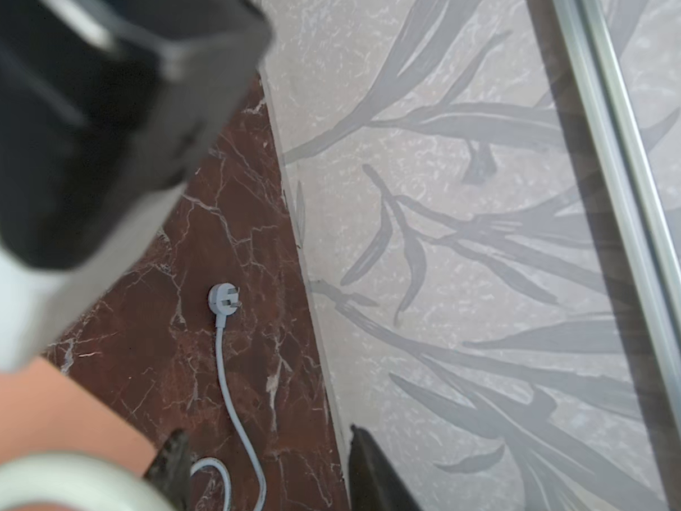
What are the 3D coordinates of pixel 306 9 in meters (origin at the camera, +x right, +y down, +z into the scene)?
(-0.054, -0.357, 0.565)

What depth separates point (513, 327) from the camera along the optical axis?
482mm

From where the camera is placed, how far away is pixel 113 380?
34.3 cm

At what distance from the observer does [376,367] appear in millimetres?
586

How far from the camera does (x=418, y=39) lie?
48.6cm

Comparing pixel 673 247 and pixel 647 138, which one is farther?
pixel 647 138

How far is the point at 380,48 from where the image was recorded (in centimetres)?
51.3

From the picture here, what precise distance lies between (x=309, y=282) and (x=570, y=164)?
0.365 metres

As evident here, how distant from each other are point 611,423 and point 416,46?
17.09 inches

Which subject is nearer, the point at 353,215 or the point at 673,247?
the point at 673,247

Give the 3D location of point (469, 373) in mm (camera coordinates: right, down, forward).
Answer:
(150, 133, 516)

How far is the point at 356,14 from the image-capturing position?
523 mm

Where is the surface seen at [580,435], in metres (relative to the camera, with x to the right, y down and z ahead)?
(0.240, 0.172, 0.462)

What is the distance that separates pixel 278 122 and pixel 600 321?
1.595 ft

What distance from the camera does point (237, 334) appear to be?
0.473 meters

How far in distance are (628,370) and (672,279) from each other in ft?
0.338

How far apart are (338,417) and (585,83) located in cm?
50.5

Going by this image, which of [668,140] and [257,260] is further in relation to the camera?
[257,260]

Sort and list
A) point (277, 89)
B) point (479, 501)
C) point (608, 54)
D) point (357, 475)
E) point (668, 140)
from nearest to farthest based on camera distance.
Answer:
1. point (357, 475)
2. point (608, 54)
3. point (668, 140)
4. point (479, 501)
5. point (277, 89)

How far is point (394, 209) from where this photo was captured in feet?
1.766

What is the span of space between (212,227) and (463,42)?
0.364 m

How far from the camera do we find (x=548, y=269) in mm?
453

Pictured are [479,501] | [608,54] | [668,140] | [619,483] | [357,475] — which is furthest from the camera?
[479,501]
